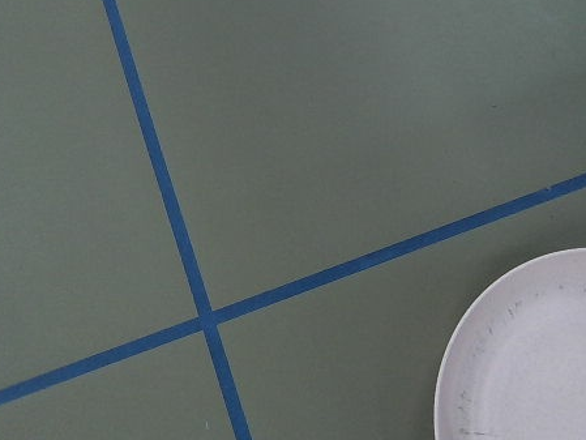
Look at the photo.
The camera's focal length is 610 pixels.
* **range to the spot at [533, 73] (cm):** 46.6
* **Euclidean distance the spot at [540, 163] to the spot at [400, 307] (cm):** 15.4
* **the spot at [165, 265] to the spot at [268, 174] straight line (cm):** 10.1
